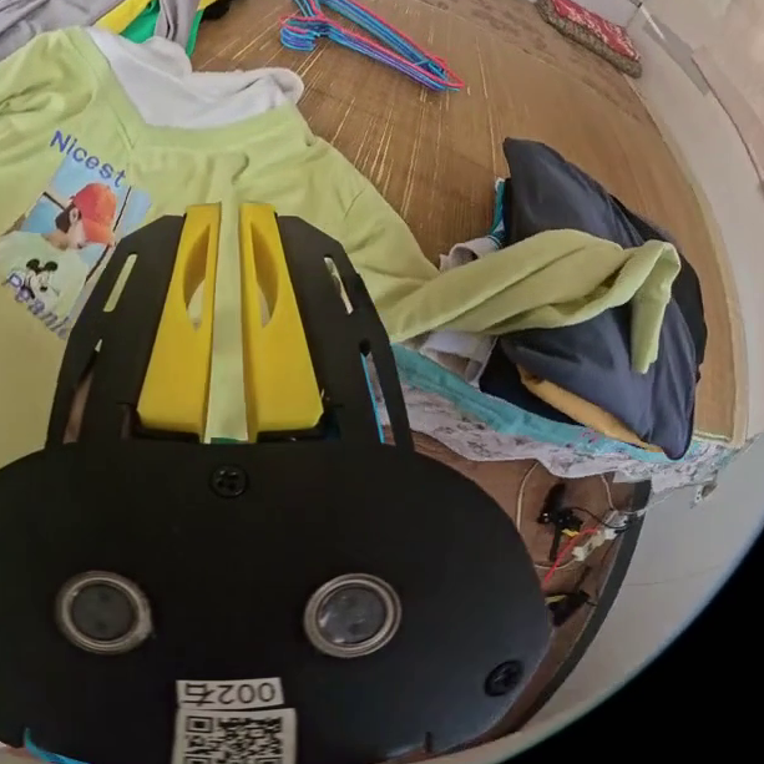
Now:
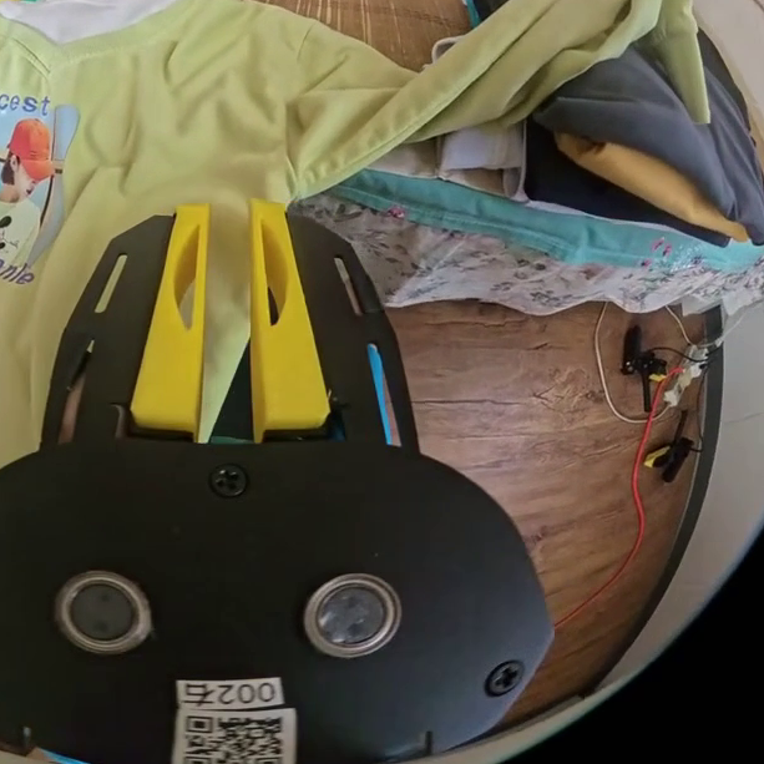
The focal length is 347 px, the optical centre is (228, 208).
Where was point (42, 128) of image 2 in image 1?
[111, 198]
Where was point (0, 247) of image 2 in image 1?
[42, 289]
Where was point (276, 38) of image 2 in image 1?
[331, 190]
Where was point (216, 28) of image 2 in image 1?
[286, 161]
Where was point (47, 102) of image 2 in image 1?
[123, 176]
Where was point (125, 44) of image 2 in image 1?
[205, 145]
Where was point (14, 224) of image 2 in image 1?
[59, 272]
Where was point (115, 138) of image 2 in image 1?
hidden
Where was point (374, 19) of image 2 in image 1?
[416, 188]
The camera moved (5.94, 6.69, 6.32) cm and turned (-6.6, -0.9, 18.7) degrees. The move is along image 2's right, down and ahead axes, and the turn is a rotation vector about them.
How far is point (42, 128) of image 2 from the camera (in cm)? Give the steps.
In image 1: (111, 198)
Lens distortion: too large to triangulate
Estimated depth ≈ 33.0 cm
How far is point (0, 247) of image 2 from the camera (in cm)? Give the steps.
In image 1: (42, 289)
Lens distortion: too large to triangulate
Estimated depth ≈ 28.9 cm
